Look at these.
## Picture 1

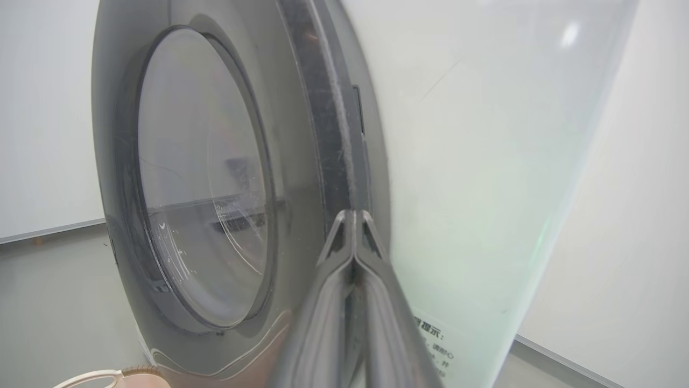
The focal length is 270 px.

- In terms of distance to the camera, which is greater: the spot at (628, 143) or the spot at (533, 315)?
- the spot at (533, 315)
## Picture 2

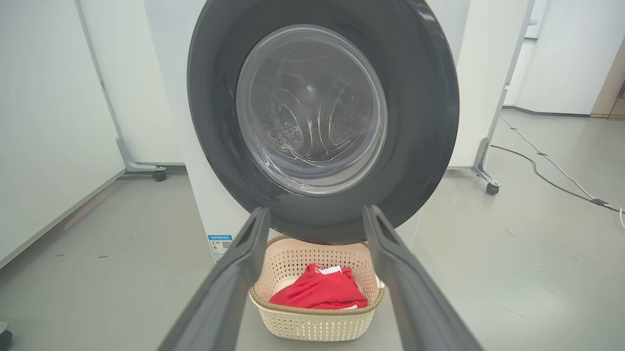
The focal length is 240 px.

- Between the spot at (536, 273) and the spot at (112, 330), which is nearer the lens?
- the spot at (112, 330)
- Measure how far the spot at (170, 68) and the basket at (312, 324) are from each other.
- 56.7 cm
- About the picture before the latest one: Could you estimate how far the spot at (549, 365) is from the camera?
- 69.5 cm
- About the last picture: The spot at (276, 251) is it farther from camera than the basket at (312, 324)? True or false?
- true
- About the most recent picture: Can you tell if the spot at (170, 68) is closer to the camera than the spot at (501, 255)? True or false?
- true
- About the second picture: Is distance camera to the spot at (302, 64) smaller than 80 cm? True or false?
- true
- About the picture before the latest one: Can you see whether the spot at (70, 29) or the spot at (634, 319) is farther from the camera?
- the spot at (70, 29)
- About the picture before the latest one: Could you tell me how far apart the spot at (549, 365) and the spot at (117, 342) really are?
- 108.1 cm
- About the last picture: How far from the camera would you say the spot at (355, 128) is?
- 53.1 cm
